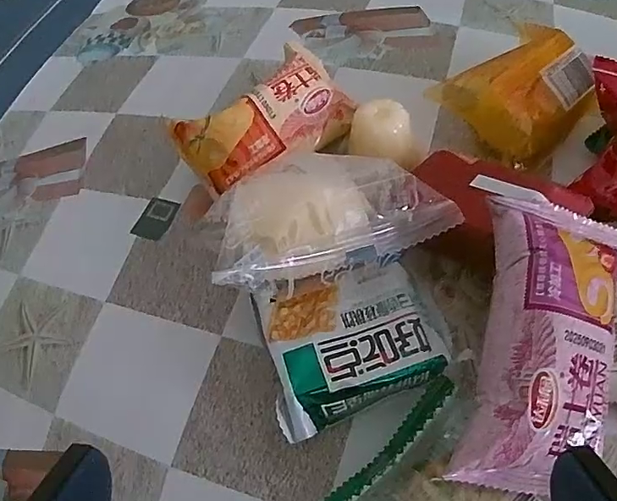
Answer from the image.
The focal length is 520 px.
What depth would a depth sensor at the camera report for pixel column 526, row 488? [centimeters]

15.0 centimeters

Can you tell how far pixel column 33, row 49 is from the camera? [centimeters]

39.6 centimeters

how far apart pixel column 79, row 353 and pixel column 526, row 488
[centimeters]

20.4 centimeters

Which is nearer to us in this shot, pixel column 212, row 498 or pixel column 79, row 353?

pixel column 212, row 498

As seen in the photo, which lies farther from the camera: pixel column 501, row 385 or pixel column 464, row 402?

pixel column 464, row 402

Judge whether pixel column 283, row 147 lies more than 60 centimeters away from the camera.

no

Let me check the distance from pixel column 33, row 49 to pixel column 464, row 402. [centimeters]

44.4 centimeters

